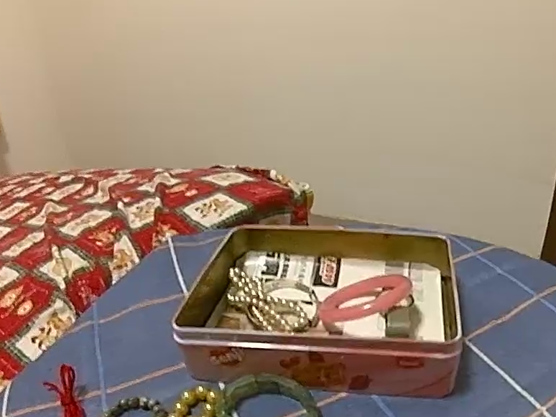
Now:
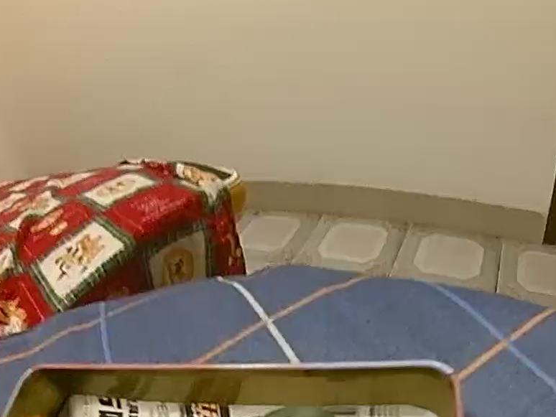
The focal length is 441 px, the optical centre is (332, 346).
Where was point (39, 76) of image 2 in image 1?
[109, 88]
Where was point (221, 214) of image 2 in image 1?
[301, 206]
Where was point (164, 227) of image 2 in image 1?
[269, 204]
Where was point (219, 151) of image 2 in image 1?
hidden
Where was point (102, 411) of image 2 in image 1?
[267, 260]
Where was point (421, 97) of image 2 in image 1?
[440, 153]
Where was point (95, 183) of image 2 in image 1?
[204, 174]
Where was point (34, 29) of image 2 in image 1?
[112, 45]
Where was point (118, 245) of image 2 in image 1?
[242, 206]
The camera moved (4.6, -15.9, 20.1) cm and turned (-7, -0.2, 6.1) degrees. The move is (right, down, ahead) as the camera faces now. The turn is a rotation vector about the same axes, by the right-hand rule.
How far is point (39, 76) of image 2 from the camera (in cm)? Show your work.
In image 1: (109, 88)
Lens distortion: too large to triangulate
Depth by eye ≈ 126.4 cm
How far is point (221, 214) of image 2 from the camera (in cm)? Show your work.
In image 1: (301, 206)
Lens distortion: too large to triangulate
Depth by eye ≈ 46.4 cm
